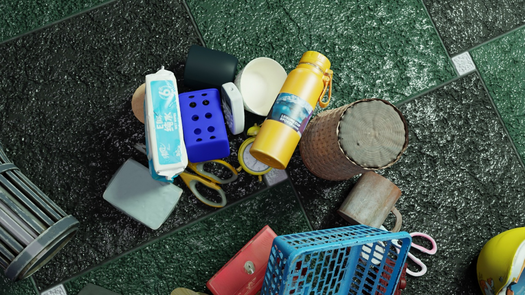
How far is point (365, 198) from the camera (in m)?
0.713
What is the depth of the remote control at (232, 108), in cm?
74.5
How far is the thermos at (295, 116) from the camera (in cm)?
72.4
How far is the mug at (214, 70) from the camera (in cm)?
76.7
